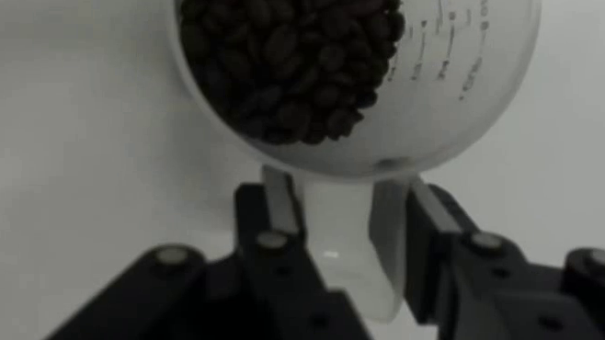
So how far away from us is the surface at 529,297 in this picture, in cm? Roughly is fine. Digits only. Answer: 11
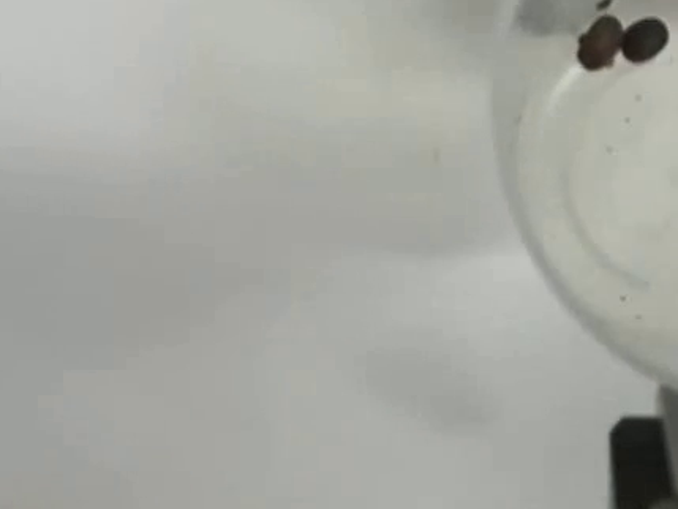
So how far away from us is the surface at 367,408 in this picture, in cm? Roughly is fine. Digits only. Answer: 28
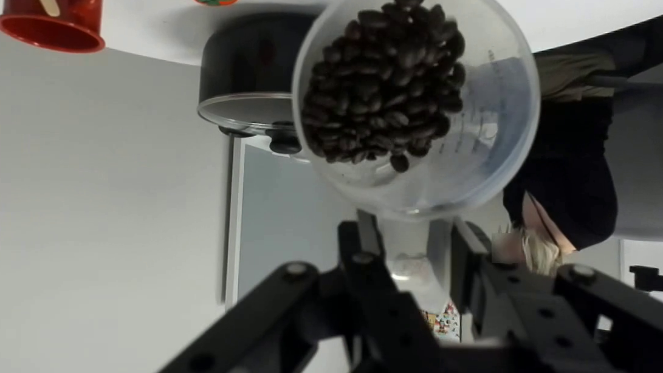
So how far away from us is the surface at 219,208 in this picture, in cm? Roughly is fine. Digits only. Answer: 128
